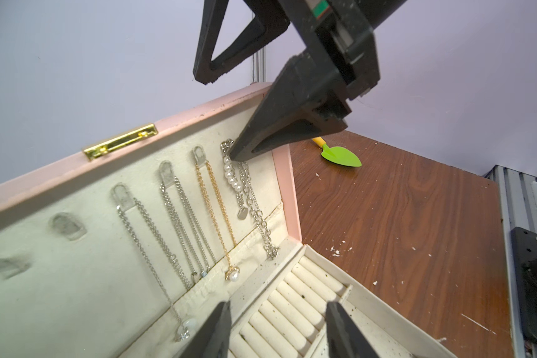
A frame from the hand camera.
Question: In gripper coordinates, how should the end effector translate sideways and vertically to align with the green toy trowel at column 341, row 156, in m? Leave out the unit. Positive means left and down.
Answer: -0.157, 0.083

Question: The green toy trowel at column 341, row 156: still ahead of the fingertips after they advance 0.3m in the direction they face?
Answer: Yes

